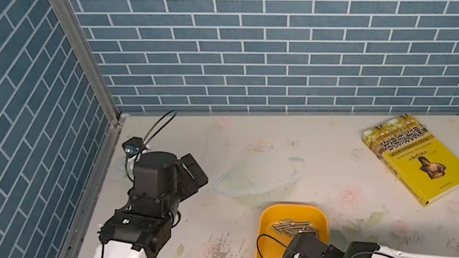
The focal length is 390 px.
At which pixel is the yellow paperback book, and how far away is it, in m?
(431, 172), 1.054 m
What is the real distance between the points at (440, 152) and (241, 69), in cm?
62.9
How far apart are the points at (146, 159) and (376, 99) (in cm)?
82.1
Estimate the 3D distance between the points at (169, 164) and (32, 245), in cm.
50.1
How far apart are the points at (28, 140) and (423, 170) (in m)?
0.968
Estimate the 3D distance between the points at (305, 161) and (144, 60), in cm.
54.8
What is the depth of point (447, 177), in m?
1.046
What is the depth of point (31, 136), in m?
0.864
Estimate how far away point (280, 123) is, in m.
1.208
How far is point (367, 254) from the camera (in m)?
0.600
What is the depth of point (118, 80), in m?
1.166
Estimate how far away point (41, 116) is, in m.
0.895
